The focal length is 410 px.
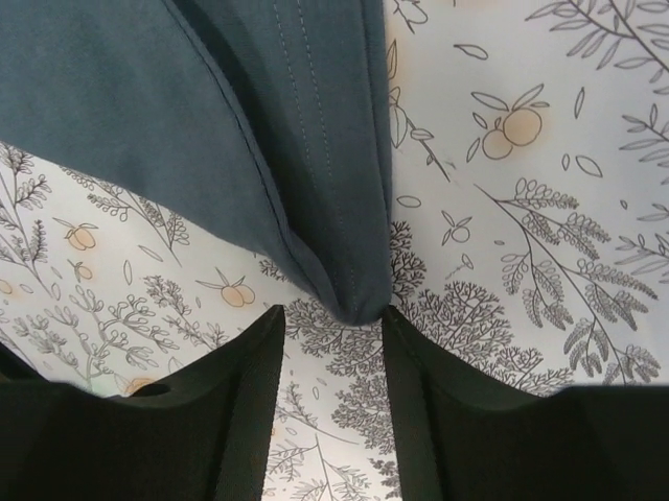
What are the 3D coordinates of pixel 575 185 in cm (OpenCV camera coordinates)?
(6.8, -2.0, 11.5)

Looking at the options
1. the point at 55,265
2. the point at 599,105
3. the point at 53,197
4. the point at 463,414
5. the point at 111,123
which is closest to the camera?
the point at 463,414

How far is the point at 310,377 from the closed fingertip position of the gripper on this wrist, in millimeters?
55

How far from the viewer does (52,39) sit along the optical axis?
11.6 cm

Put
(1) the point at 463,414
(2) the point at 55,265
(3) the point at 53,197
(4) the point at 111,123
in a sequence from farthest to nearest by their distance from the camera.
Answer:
1. (2) the point at 55,265
2. (3) the point at 53,197
3. (4) the point at 111,123
4. (1) the point at 463,414

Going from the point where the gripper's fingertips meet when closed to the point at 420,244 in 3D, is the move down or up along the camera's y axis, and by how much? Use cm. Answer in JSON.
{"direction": "up", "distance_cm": 2.3}

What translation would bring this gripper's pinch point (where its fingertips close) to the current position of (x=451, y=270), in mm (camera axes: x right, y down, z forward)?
(41, -14, -9)

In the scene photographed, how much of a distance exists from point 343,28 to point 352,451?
19.8cm

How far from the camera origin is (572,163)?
112 millimetres

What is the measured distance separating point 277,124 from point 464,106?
0.052 m

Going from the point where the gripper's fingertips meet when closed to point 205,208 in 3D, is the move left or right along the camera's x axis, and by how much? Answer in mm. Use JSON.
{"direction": "left", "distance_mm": 43}

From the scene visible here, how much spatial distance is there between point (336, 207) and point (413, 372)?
0.060 m

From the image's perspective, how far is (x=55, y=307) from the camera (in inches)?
7.83

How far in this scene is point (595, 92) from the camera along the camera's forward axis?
0.101 m

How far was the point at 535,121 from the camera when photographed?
108mm

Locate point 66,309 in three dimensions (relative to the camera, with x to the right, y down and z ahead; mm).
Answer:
(-131, 27, 198)

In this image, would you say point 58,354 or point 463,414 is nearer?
point 463,414

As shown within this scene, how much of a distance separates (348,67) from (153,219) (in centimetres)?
9.4

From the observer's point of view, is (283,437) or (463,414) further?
(283,437)

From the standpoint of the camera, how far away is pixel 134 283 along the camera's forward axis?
0.177m

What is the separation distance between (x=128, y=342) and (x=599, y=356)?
0.207 m

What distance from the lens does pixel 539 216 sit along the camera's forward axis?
12.3 cm

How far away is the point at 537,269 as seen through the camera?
0.133 meters

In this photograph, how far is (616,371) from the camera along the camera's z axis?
150mm

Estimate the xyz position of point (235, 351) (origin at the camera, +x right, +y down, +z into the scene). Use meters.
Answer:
(-0.023, 0.022, 0.096)

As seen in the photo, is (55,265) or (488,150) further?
(55,265)

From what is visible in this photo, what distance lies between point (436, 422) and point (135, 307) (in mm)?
164
